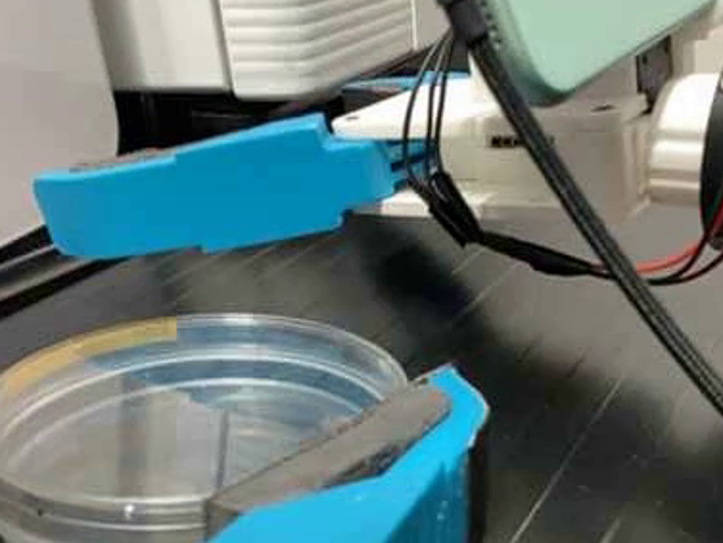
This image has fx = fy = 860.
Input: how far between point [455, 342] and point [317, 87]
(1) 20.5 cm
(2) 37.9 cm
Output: 1
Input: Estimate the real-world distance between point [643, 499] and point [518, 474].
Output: 3.0 cm
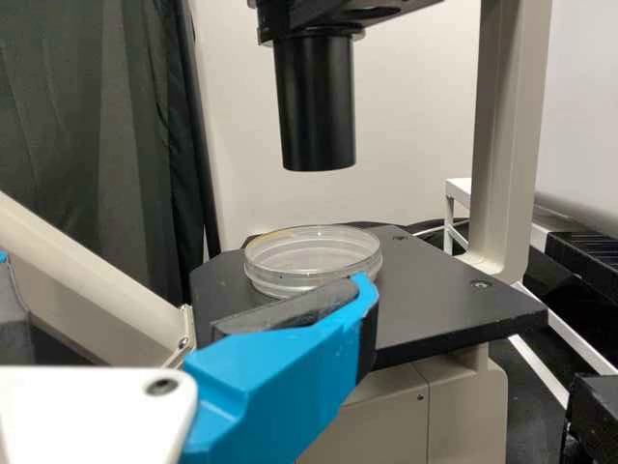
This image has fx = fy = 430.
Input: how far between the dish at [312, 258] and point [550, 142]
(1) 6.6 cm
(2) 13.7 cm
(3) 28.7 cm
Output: 3
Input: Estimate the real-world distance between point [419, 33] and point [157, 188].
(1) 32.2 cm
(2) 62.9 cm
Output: 2
